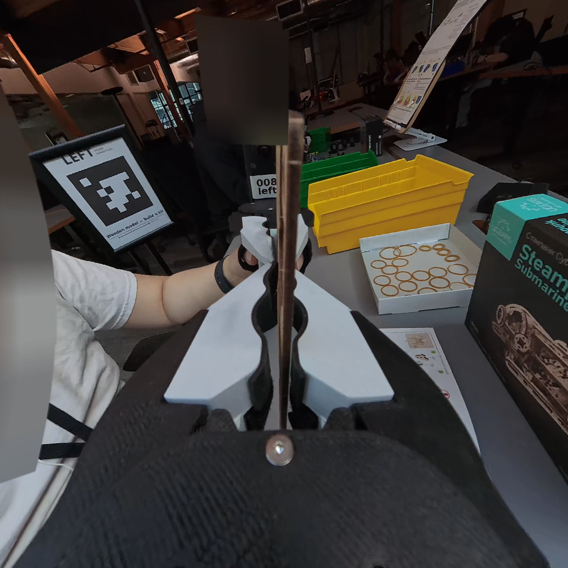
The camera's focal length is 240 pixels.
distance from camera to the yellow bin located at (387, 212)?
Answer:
0.469 m.
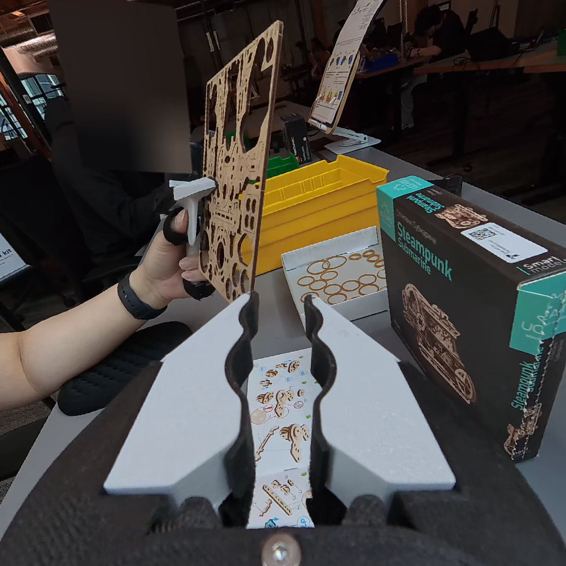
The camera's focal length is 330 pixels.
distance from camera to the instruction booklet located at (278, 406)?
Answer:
0.328 m.
